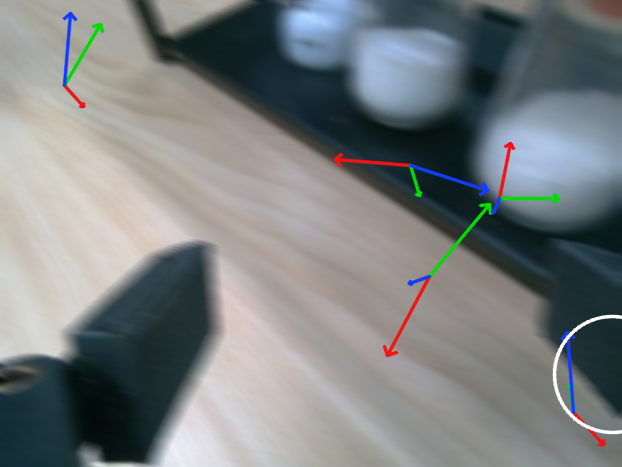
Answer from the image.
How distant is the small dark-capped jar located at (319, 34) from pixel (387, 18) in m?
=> 0.075 m.
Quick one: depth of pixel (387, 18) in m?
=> 0.197 m.
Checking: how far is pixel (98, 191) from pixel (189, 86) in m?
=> 0.107 m.
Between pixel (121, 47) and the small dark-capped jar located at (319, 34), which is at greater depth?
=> Pixel (121, 47).
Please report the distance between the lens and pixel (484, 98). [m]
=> 0.252 m.
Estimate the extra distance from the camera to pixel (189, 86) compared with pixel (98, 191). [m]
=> 0.059 m.
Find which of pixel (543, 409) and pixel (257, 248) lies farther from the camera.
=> Pixel (257, 248).
